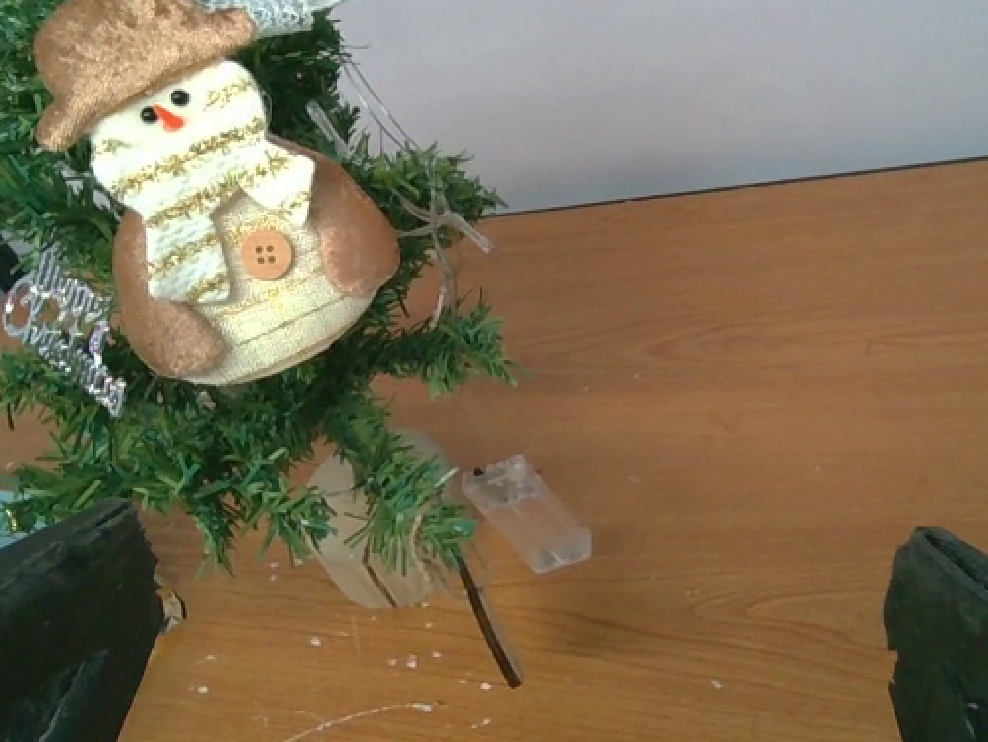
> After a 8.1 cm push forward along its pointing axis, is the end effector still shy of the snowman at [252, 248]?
Yep.
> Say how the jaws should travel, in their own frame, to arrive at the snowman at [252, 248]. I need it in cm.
7.9 left, then 2.0 down, then 13.1 forward
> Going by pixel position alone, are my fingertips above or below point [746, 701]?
Above.
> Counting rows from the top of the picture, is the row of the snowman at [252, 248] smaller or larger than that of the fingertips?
Smaller.
